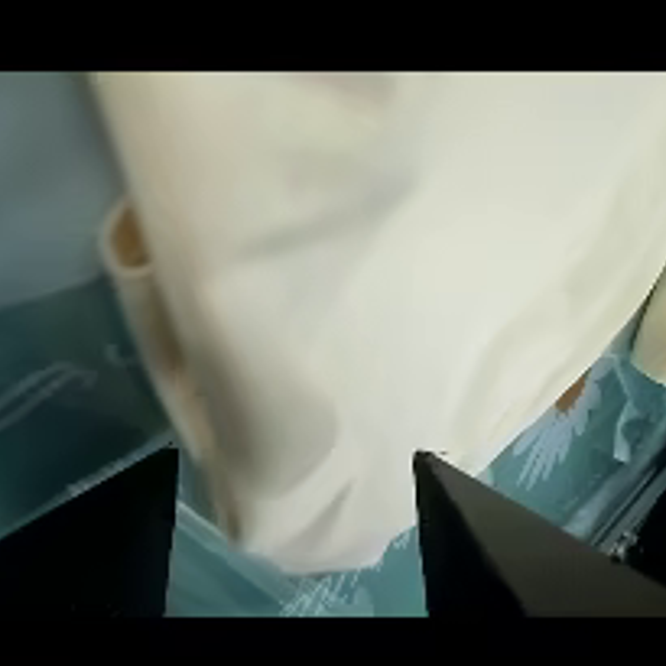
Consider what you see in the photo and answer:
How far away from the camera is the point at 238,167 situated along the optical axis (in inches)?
6.55

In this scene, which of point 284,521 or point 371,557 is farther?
point 371,557

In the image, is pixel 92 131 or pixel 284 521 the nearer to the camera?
pixel 92 131

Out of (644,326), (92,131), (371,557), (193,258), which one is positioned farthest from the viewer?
(644,326)

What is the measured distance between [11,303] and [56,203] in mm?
20

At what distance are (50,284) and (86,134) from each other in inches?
1.09

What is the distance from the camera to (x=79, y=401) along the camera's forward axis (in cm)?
15.6

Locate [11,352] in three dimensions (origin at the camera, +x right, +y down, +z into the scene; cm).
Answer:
(-5.8, 0.4, 13.9)

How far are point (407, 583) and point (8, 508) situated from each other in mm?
208

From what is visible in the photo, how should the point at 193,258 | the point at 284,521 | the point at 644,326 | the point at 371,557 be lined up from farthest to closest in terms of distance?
the point at 644,326 > the point at 371,557 > the point at 284,521 > the point at 193,258

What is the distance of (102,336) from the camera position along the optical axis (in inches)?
6.08

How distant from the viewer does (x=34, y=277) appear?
138mm

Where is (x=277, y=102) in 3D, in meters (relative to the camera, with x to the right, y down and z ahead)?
(-0.012, -0.049, 0.169)

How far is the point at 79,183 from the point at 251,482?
0.320 ft

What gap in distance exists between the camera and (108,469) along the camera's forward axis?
0.17 m

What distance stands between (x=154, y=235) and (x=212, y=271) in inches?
0.75

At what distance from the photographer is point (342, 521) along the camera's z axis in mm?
252

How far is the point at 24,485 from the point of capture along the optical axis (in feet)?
0.50

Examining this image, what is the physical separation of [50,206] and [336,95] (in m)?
0.08

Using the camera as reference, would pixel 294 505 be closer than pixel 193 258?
No

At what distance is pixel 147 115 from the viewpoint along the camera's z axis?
0.14 metres

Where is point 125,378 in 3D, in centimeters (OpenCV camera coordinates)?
(-4.4, 1.0, 16.3)

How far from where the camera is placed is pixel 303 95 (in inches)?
6.85
